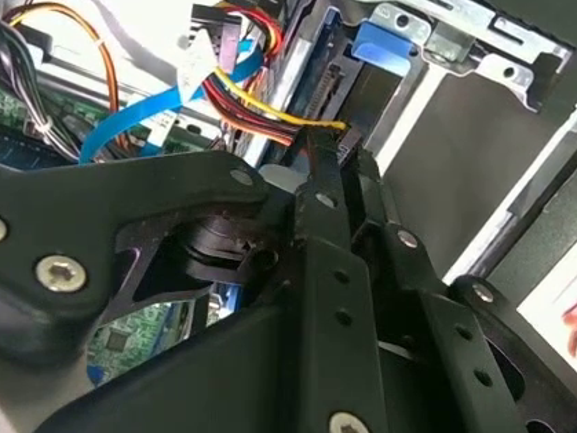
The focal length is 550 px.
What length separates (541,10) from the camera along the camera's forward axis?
0.132m

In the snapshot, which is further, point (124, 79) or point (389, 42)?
point (124, 79)

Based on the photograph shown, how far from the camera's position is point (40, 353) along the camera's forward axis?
68 millimetres

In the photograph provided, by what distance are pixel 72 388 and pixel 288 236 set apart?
53 mm

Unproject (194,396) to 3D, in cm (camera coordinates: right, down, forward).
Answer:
(-1.2, 2.2, 6.8)

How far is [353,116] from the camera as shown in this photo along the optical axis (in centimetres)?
17.1

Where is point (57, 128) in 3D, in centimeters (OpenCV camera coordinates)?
(-10.7, -4.1, 25.2)

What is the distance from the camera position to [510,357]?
10.7cm

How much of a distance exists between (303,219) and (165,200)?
3.0cm

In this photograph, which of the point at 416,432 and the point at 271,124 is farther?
the point at 271,124

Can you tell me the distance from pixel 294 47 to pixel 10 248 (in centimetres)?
11.9

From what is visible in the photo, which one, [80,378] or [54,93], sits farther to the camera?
[54,93]

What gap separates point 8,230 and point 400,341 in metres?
0.069

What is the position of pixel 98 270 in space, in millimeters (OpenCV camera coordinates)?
(-25, 7, 73)

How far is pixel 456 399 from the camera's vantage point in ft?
0.258

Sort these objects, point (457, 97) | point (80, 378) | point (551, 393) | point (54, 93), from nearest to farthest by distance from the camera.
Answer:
point (80, 378) < point (551, 393) < point (457, 97) < point (54, 93)

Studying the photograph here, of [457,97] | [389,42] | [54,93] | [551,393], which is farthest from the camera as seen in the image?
[54,93]

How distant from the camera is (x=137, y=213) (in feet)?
0.285

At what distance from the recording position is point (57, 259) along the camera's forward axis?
2.80 inches

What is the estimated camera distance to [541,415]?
9.9cm

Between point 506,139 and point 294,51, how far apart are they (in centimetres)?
9.2

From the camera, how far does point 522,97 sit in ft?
0.537

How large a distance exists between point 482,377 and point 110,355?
1.301 ft
